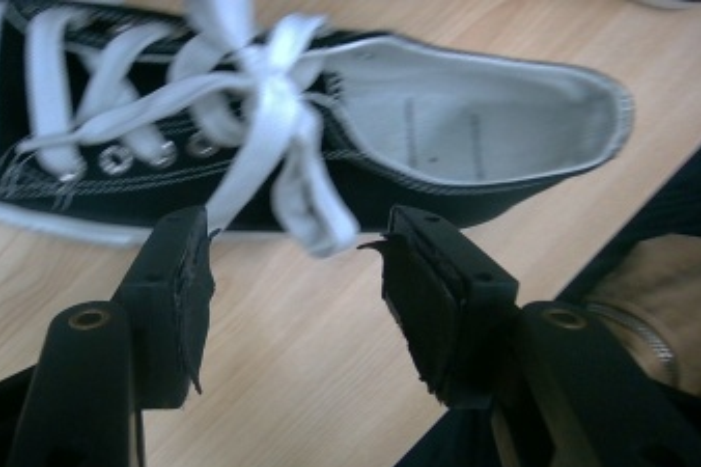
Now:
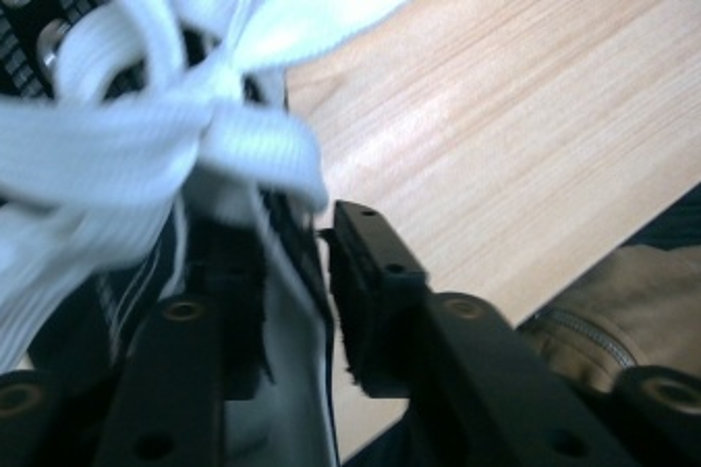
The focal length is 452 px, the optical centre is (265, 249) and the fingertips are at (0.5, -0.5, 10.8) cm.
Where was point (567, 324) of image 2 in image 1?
[599, 313]
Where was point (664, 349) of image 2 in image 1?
[691, 325]
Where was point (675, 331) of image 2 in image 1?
out of view
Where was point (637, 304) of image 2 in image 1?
[664, 288]
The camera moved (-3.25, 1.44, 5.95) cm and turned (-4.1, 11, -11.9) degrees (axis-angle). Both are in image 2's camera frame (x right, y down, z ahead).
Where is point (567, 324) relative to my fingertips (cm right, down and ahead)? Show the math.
Match in image 1: (599, 313)
Lens distortion: small
With the camera's turn undone = (599, 313) rotated by (4.1, -11, 11.9) degrees = (464, 327)
Parallax in x = 464 - 567 = -103 px
Pixels from centre = 464 - 265 = 199 px
Depth = (focal length * move right - pixels from centre * move ahead) / parallax = (452 * (-3.25) - 199 * 5.95) / (-103) = (-1469 - 1184.05) / (-103) = -2653.05 / (-103) = 25.8 cm
Right of the camera = (x - centre x) * depth / focal length = (567 - 265) * 25.8 / 452 = 17.2 cm
Down from the camera = (y - centre y) * depth / focal length = (324 - 249) * 25.8 / 452 = 4.3 cm
From the fingertips = (right, down, depth) - fingertips = (17.2, 4.3, 25.8) - (0.5, -0.5, 10.8) = (16.7, 4.8, 15.0) cm
Would closing now pinch that exact spot? no
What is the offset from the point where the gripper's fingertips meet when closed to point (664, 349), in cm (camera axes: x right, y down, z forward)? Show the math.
Match in image 1: (691, 325)
Lens distortion: small
With the camera's turn undone = (691, 325) rotated by (4.1, -11, 11.9) degrees = (530, 349)
Parallax in x = 530 - 664 = -134 px
Pixels from centre = 530 - 265 = 265 px
Depth = (focal length * move right - pixels from centre * move ahead) / parallax = (452 * (-3.25) - 265 * 5.95) / (-134) = (-1469 - 1576.75) / (-134) = -3045.75 / (-134) = 22.7 cm
Right of the camera ≈ 20.3 cm
Down from the camera ≈ 5.1 cm
From the fingertips = (right, down, depth) - fingertips = (20.3, 5.1, 22.7) - (0.5, -0.5, 10.8) = (19.8, 5.6, 11.9) cm
Would closing now pinch that exact spot? no
